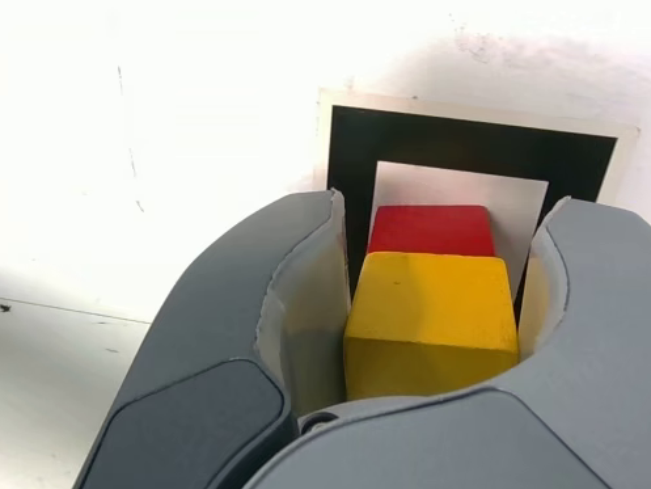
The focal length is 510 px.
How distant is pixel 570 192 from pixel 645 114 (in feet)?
0.109

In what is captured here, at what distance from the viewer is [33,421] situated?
0.289 metres

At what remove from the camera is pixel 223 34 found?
173 millimetres

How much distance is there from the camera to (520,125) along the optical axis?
16.9 cm

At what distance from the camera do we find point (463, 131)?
174 millimetres

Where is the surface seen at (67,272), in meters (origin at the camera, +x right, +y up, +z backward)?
(-0.117, -0.012, -0.233)

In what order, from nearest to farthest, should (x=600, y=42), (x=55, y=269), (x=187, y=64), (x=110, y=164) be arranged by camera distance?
(x=600, y=42)
(x=187, y=64)
(x=110, y=164)
(x=55, y=269)

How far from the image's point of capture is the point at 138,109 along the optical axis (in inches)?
7.50

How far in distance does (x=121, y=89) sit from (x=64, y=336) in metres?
0.132

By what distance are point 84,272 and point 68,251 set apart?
0.45 inches

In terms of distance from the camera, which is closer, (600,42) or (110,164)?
(600,42)

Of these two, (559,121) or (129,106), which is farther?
(129,106)

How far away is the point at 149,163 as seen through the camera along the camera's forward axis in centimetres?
20.0

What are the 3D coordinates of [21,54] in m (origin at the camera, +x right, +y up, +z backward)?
(-0.111, 0.070, -0.188)

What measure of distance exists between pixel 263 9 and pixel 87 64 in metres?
0.070

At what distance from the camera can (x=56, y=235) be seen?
22.5 cm

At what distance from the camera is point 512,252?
0.627 feet

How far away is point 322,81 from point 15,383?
9.20 inches

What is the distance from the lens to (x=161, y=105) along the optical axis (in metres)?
0.188

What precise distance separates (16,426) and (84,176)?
0.576ft

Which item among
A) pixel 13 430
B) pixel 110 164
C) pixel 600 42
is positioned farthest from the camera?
pixel 13 430

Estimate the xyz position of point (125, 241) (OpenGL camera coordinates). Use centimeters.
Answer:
(-8.5, 0.1, -22.0)

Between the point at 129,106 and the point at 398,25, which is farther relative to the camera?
the point at 129,106
